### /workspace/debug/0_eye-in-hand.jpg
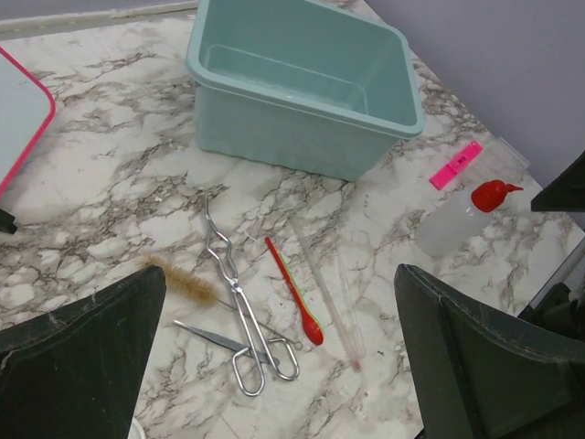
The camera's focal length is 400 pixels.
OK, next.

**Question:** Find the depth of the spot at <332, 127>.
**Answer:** 48.0 cm

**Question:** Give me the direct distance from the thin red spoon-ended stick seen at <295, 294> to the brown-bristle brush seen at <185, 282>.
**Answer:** 13.1 cm

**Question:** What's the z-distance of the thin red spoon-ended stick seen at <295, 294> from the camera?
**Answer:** 47.7 cm

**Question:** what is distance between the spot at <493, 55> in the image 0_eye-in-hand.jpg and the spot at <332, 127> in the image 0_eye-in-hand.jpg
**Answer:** 49.0 cm

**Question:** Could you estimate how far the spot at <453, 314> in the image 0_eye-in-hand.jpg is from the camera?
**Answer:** 9.6 cm

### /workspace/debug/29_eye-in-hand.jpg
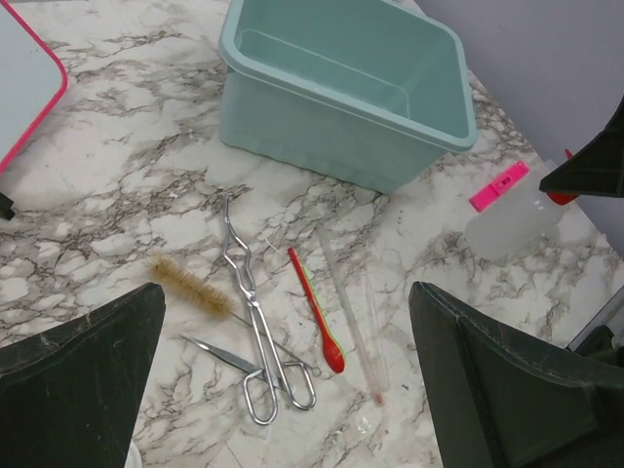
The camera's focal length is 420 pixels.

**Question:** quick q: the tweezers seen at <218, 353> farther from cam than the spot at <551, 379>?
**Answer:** yes

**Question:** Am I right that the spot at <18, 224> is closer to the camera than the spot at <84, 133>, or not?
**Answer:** yes

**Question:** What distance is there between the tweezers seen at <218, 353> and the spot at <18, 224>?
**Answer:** 22.1 cm

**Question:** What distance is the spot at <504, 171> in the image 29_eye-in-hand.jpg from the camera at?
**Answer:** 71.4 cm

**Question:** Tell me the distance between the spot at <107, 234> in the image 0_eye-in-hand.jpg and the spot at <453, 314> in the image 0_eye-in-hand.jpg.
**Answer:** 42.8 cm

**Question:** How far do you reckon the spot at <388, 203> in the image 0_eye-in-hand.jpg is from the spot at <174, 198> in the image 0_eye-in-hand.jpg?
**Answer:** 31.3 cm

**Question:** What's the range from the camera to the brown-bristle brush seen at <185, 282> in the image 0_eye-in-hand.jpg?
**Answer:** 42.7 cm

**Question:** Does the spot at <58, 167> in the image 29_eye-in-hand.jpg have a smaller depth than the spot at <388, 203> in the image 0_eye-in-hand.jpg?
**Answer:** yes

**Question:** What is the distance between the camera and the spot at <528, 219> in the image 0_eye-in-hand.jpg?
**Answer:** 69.4 cm

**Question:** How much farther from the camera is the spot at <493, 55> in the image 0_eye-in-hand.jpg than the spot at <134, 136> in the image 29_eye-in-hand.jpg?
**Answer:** 28.5 cm

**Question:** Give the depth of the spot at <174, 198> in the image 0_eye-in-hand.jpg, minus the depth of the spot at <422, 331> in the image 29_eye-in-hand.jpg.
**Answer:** 35.9 cm

